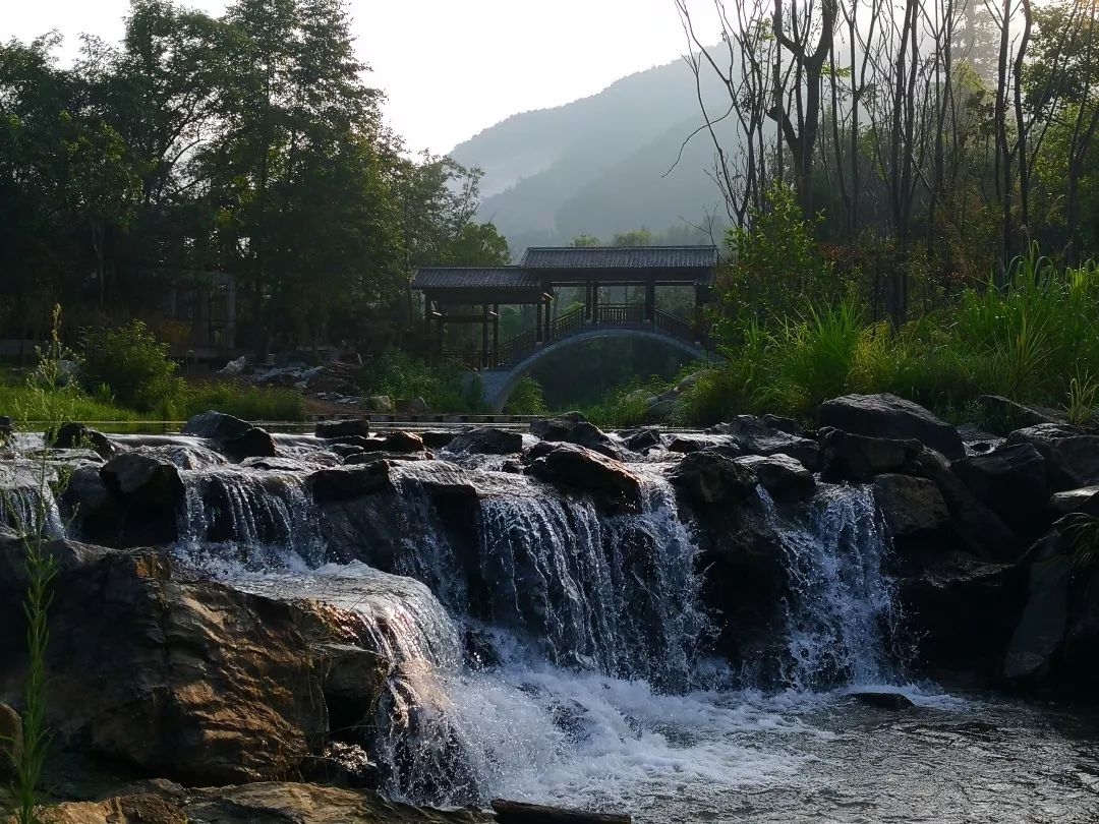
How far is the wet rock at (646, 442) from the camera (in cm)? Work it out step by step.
Edges: (623, 442), (663, 442)
Real size ~ 37.3 cm
Size in pixels = 663 - 623 = 40 px
Focal length ~ 1210 px
Depth = focal length * real size / size in pixels = 1210 * 37.3 / 40 = 1128.3 cm
